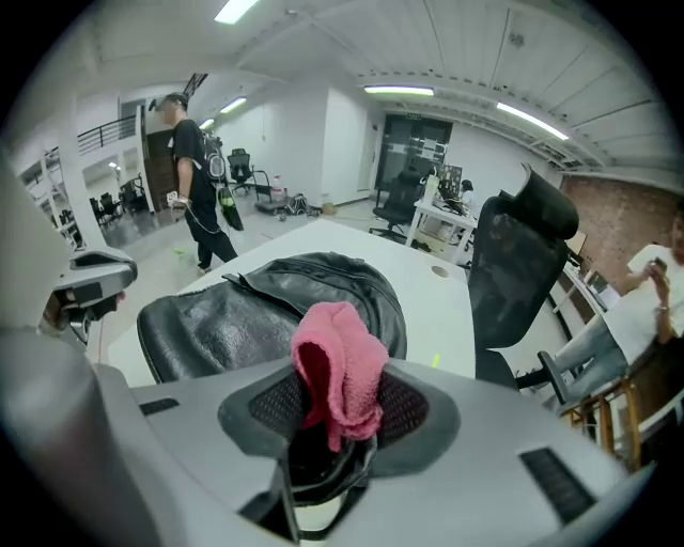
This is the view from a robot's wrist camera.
i need the depth for the backpack at (257,311)
A rough figure will do. Don't use digits.
Seventeen centimetres
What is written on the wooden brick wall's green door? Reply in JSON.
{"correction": "The brick wall at the right is reddish-brown brick, not wood, and no green door is visible in it."}
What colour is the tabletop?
The tabletop is white.
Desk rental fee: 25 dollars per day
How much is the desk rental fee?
25 dollars per day
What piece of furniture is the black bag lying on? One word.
Table
